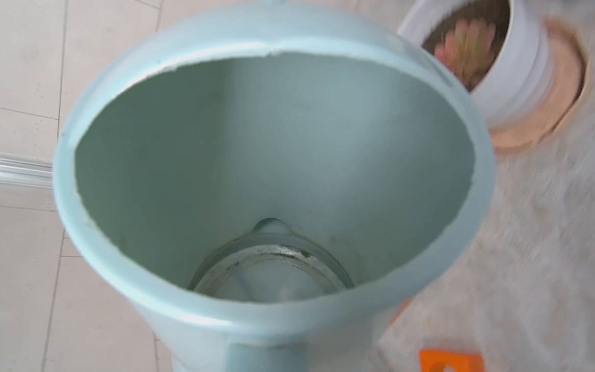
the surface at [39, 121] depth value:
53.4 cm
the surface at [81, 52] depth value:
51.1 cm
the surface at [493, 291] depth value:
38.5 cm
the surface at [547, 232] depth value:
35.2 cm
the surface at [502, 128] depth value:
39.5 cm
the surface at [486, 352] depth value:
38.1 cm
